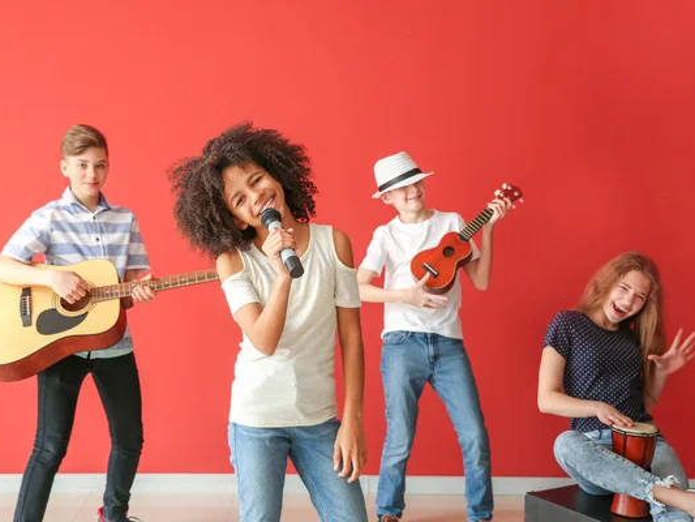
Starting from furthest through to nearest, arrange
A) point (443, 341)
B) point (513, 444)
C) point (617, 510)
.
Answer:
point (513, 444) → point (443, 341) → point (617, 510)

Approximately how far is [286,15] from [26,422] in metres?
2.04

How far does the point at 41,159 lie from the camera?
9.96ft

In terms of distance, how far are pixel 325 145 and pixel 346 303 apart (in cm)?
149

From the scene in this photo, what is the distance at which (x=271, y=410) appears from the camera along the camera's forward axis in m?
1.61

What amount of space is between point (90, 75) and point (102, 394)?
1.36 metres

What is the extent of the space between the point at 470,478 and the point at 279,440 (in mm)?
1239

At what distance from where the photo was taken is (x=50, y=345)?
7.66ft

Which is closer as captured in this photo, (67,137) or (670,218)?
(67,137)

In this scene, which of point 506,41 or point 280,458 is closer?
point 280,458

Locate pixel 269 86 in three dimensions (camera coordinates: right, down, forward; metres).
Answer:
(-0.33, -0.73, 3.04)

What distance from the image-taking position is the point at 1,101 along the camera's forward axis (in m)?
3.02

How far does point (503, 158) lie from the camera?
120 inches

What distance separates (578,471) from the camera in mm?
2320

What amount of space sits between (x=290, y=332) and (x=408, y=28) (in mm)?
1830

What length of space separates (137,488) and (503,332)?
170 cm

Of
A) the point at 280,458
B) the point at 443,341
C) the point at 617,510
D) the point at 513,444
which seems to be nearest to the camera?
the point at 280,458

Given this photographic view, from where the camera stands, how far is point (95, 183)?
2.45m

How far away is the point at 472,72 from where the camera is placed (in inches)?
120

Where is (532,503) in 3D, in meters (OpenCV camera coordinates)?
(0.58, 0.76, 2.30)

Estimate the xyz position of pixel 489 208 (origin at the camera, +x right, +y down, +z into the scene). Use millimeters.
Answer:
(516, -192, 2665)

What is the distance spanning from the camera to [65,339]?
235cm

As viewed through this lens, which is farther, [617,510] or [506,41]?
[506,41]
